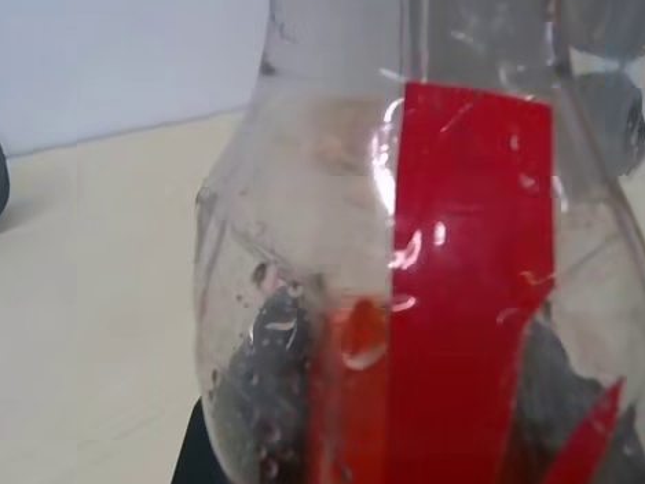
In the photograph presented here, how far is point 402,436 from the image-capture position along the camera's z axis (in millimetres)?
56

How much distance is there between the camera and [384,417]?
59 mm

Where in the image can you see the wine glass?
(619,66)

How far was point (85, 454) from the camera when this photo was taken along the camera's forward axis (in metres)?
0.217

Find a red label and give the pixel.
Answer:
(472,311)

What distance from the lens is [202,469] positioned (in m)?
0.065
